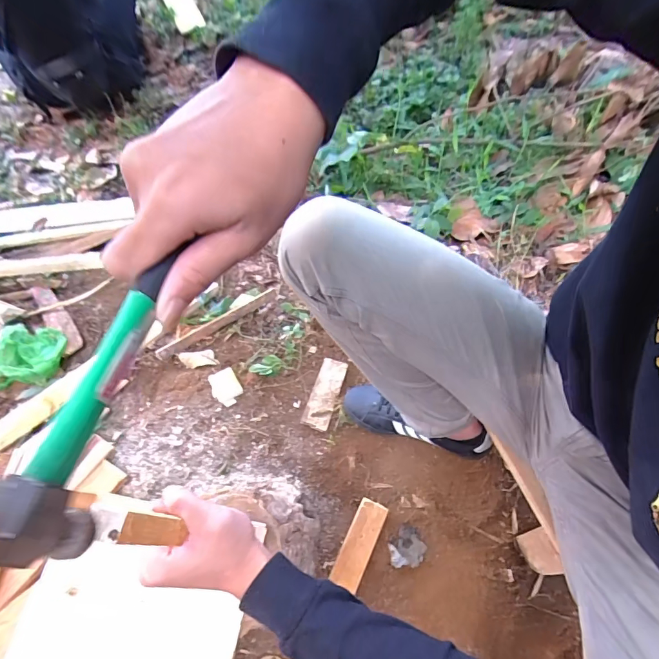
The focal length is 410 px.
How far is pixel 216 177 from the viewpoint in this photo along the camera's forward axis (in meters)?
0.196

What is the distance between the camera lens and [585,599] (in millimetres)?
404

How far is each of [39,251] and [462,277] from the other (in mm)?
1378

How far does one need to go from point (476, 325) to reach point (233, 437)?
0.475 meters

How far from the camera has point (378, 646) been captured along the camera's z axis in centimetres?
30.0

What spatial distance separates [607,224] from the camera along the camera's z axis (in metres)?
1.082

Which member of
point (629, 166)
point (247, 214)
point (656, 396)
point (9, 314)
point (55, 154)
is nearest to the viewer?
point (247, 214)

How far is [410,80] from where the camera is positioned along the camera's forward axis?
176.0 centimetres

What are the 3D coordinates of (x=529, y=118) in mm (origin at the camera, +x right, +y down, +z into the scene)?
(617, -639, 1311)

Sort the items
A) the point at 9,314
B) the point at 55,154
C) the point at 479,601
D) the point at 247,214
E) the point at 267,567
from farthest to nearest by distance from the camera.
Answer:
the point at 55,154 > the point at 9,314 > the point at 479,601 > the point at 267,567 > the point at 247,214

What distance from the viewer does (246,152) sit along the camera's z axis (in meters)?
0.204

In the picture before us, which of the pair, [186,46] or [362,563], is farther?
[186,46]

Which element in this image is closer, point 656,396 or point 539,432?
point 656,396

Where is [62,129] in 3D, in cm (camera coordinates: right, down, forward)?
(-115.6, -85.5, 192.8)

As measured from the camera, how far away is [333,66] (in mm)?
230

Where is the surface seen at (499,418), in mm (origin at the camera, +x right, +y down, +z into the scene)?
(222, 117, 523)

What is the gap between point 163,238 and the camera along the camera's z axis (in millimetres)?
198

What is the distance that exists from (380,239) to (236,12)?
7.456ft

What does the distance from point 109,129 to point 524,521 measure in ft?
6.950

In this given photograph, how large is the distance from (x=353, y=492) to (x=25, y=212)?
5.247ft

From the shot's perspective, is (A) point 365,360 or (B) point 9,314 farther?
(B) point 9,314

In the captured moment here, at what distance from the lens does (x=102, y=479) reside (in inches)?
26.65

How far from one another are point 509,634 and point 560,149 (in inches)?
50.88
